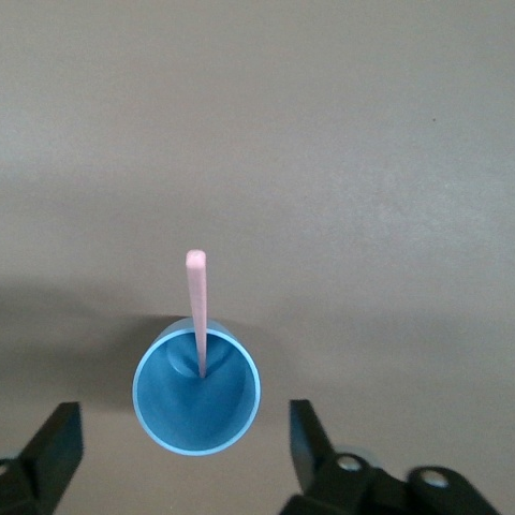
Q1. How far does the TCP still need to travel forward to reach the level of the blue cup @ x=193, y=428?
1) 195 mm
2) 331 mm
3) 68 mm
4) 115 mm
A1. 4

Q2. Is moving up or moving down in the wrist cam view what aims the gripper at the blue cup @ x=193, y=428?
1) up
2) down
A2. 2

